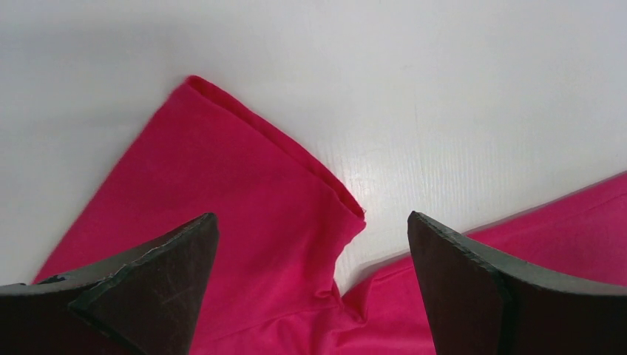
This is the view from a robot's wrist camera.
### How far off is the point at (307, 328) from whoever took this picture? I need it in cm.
23.7

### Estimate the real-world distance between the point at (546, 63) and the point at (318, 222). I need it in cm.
23.2

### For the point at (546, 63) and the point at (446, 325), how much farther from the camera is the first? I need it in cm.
15.9

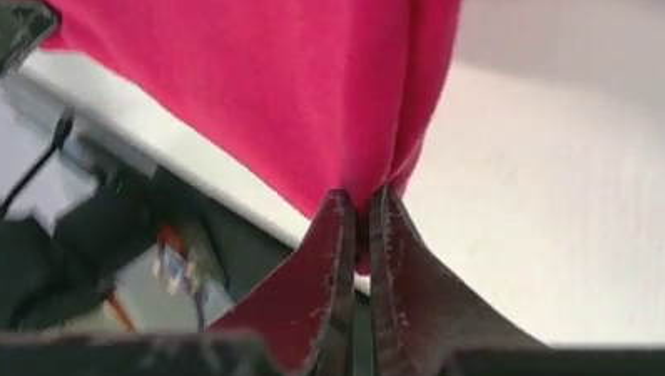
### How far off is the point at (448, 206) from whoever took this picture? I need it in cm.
26.3

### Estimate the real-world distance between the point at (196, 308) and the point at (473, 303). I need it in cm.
59.5

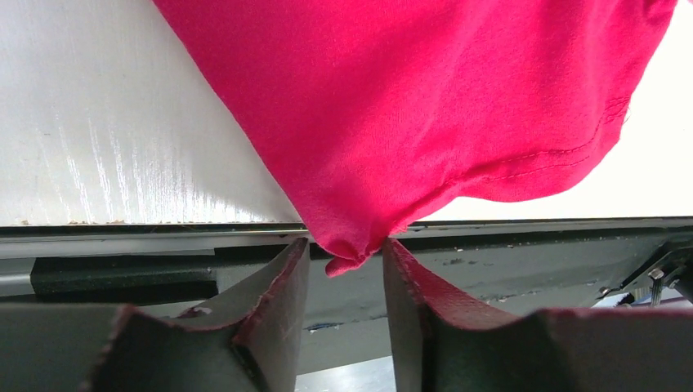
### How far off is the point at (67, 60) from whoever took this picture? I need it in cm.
8.6

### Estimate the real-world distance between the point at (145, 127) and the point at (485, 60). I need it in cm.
11.4

